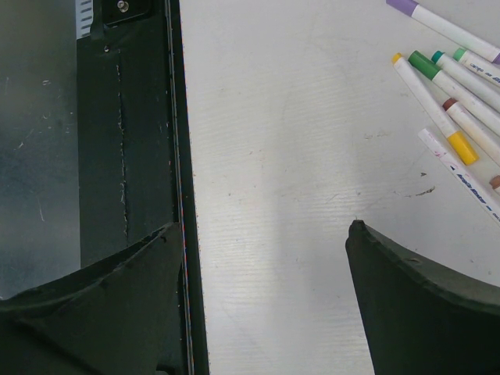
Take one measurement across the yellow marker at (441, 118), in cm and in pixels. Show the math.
Physical size ~ 12.2 cm
Endpoints: (395, 55), (473, 162)
Size in pixels = sqrt((473 - 395)**2 + (162 - 55)**2) = 132 px
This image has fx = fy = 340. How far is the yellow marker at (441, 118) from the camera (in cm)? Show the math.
Distance = focal length * physical size / size in pixels = 340 * 12.2 / 132 = 31.4 cm
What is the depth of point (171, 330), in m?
0.368
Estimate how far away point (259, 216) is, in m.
0.351
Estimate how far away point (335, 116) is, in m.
0.338
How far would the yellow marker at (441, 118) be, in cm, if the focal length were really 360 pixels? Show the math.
Distance = focal length * physical size / size in pixels = 360 * 12.2 / 132 = 33.3 cm
